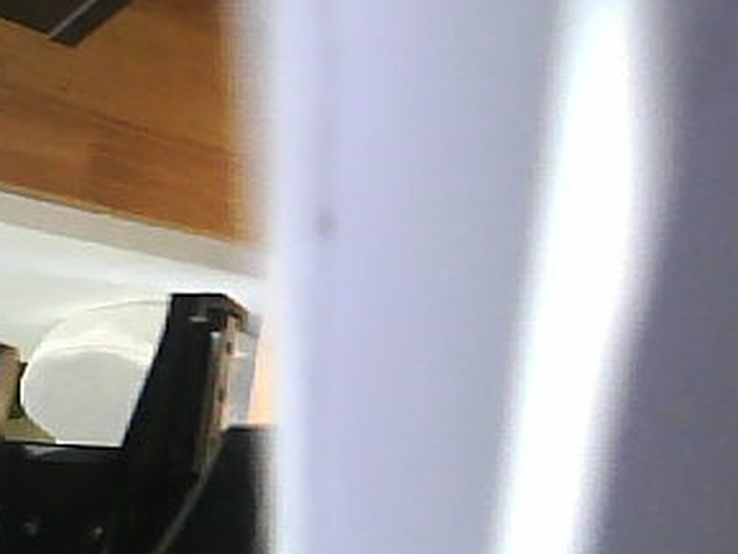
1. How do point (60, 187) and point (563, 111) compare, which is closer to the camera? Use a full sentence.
Comparing point (60, 187) and point (563, 111), the smaller distance from the camera belongs to point (563, 111).
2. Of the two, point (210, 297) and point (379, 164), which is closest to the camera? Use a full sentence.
In the comparison between point (210, 297) and point (379, 164), the closer to the camera is point (379, 164).
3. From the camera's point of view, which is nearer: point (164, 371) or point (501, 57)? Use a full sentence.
Of point (164, 371) and point (501, 57), nearest the camera position is point (501, 57).
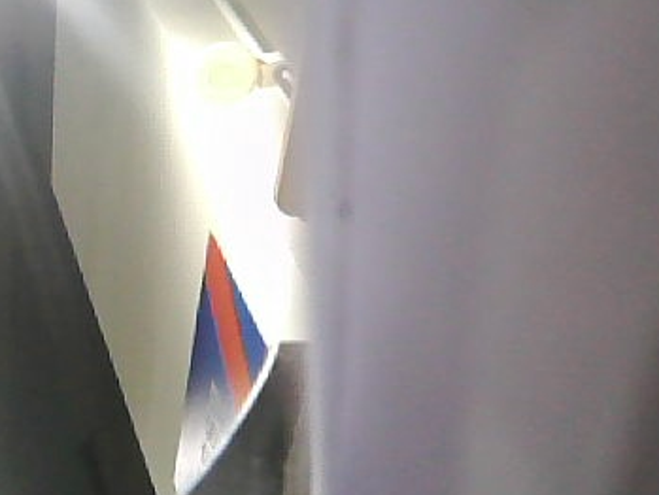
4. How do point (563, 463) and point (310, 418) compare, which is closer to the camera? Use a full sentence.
Comparing point (563, 463) and point (310, 418), the smaller distance from the camera belongs to point (563, 463).
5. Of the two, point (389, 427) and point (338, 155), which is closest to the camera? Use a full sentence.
In the comparison between point (389, 427) and point (338, 155), the closer to the camera is point (338, 155).
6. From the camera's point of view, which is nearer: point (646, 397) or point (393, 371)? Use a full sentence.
Of point (646, 397) and point (393, 371), nearest the camera position is point (646, 397).
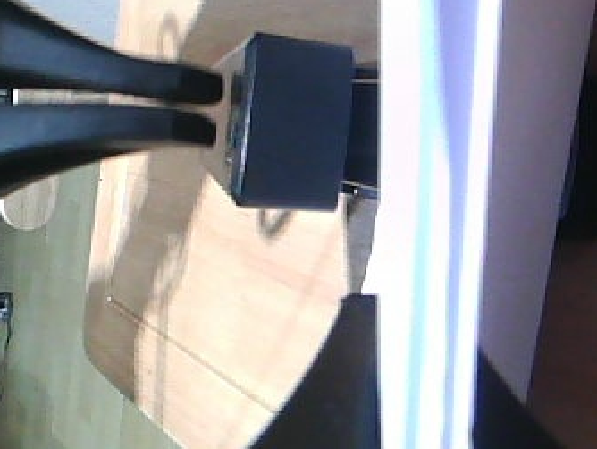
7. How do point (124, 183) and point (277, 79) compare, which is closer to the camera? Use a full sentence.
Comparing point (124, 183) and point (277, 79), the smaller distance from the camera belongs to point (277, 79).
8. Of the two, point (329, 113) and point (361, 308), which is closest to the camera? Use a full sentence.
In the comparison between point (329, 113) and point (361, 308), the closer to the camera is point (361, 308).
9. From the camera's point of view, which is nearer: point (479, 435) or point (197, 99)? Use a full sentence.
Of point (479, 435) and point (197, 99), nearest the camera position is point (479, 435).
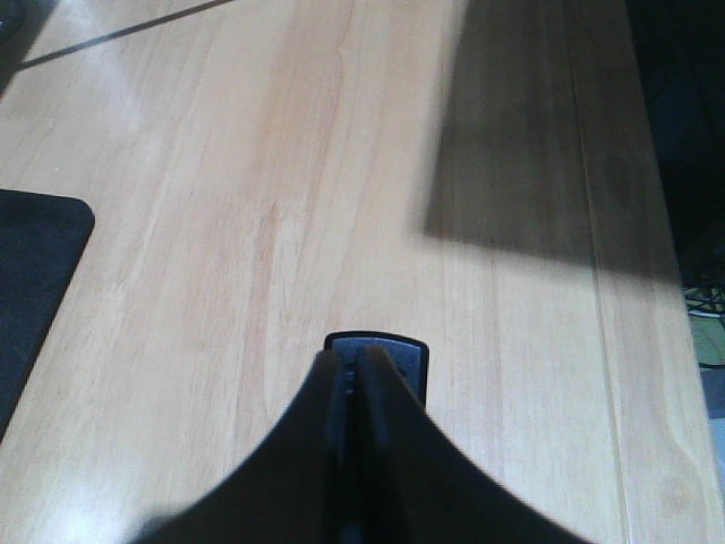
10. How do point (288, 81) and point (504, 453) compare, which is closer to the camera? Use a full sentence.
Comparing point (288, 81) and point (504, 453), the smaller distance from the camera belongs to point (504, 453).
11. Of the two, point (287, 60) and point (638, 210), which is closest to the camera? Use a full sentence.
In the comparison between point (287, 60) and point (638, 210), the closer to the camera is point (638, 210).
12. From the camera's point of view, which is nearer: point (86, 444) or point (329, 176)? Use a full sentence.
Of point (86, 444) and point (329, 176), nearest the camera position is point (86, 444).
